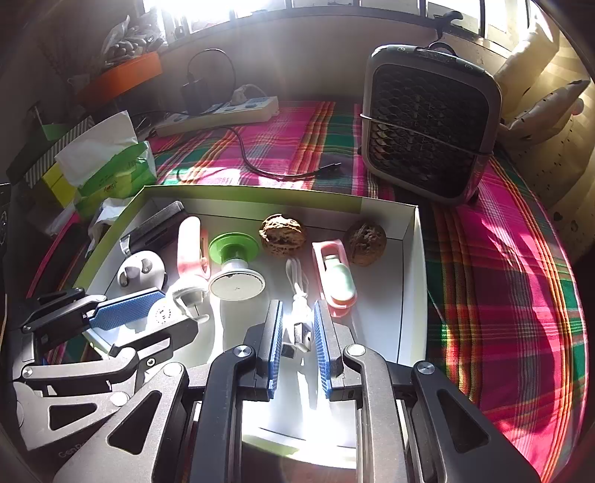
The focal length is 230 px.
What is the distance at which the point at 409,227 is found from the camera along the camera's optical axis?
0.141 m

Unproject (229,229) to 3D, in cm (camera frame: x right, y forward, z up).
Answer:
(-5.4, 18.3, 1.6)

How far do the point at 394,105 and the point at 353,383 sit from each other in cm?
18.4

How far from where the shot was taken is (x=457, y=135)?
122mm

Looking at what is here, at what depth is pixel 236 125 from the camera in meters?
0.333

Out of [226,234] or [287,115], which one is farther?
[287,115]

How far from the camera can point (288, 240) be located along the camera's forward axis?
14.5 cm

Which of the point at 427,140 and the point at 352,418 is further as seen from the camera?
the point at 427,140

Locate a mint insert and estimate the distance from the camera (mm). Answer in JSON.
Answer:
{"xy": [335, 275], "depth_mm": 123}

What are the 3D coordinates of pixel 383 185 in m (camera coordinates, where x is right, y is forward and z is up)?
(0.083, 0.198, 0.060)

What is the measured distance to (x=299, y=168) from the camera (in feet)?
0.755

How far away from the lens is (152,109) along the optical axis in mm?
454

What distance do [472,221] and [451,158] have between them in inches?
2.73

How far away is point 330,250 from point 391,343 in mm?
66

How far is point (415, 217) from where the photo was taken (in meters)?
0.129

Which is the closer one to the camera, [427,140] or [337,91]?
[427,140]

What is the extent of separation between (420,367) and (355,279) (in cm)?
8.3

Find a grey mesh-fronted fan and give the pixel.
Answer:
(428, 126)

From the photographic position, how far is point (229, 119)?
1.088 feet
